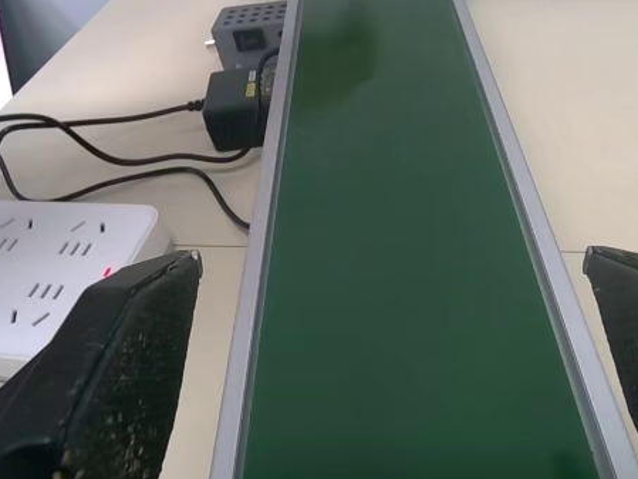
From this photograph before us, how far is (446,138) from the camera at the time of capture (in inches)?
8.10

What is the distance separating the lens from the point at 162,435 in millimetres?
83

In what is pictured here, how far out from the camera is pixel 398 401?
0.14 metres

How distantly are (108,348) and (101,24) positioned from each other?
1.862 ft

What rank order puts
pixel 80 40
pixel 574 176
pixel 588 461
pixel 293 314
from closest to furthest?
pixel 588 461 < pixel 293 314 < pixel 574 176 < pixel 80 40

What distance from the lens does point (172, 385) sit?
8.8 cm

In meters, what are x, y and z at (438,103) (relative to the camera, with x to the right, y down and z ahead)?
(0.048, -0.055, 0.223)

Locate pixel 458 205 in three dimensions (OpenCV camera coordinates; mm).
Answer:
(45, -11, 180)

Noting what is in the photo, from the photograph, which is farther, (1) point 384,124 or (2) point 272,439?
(1) point 384,124

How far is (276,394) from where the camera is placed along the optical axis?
0.470 feet

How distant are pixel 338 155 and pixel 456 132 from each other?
0.04 metres

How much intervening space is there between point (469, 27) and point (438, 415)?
0.20 meters

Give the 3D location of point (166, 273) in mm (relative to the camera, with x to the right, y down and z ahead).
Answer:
(-23, 5, 88)

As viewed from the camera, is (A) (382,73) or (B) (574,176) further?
(B) (574,176)

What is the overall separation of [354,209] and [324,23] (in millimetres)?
147

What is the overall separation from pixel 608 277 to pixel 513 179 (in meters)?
0.10

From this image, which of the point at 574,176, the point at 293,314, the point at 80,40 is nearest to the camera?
the point at 293,314

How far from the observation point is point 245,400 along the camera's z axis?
0.471ft

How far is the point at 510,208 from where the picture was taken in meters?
0.18

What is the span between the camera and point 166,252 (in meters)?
0.31

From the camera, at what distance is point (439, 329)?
0.488ft

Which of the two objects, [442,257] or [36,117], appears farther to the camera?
[36,117]

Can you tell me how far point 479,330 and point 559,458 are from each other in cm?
3.7
